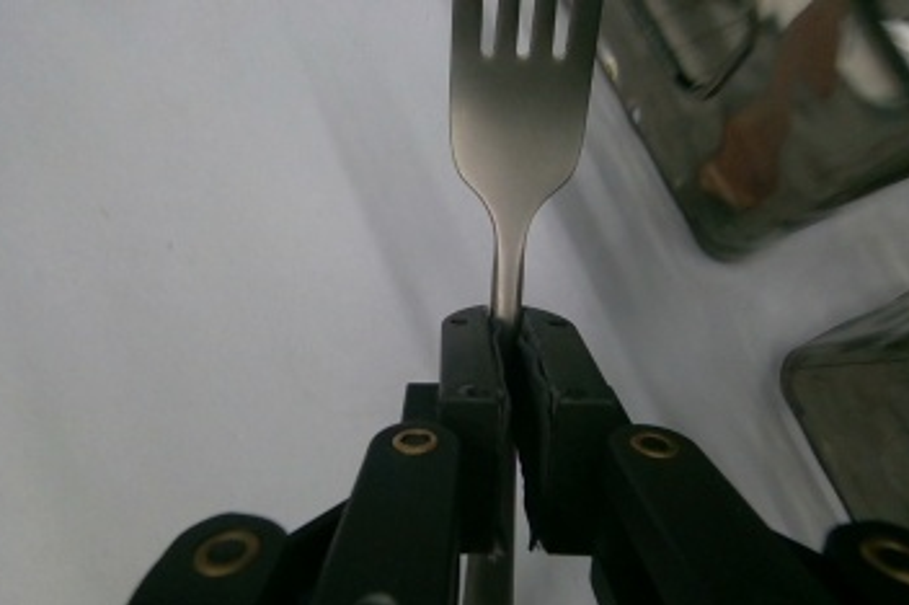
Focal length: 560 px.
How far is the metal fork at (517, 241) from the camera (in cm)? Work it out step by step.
Physical size ≈ 4.9 cm
Opposite edges: (513, 342), (525, 55)
Size in pixels = sqrt((525 - 513)^2 + (342 - 55)^2) = 287 px
Distance = focal length * physical size / size in pixels = 560 * 4.9 / 287 = 9.6 cm
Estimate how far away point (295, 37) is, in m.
0.17
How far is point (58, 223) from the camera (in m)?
0.16
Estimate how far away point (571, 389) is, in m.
0.08
